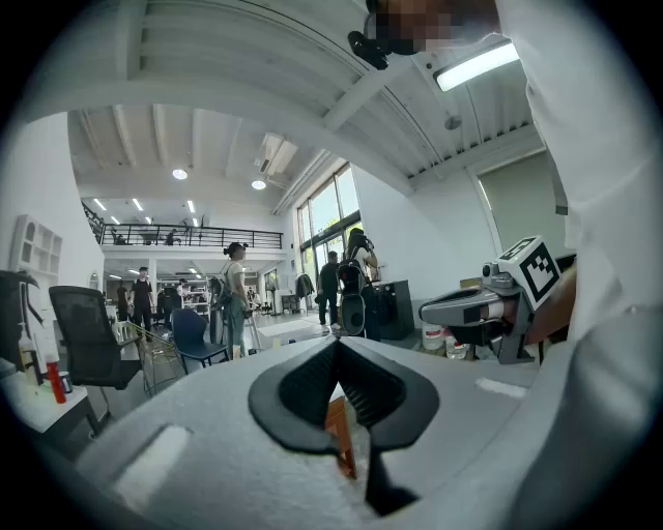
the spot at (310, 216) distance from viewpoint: 5.73 metres.
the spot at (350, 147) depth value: 1.47 metres.
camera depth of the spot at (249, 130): 3.54 metres.
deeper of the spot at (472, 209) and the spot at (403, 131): The spot at (472, 209).
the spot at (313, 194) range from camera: 5.57 metres.
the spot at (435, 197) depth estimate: 2.21 metres.
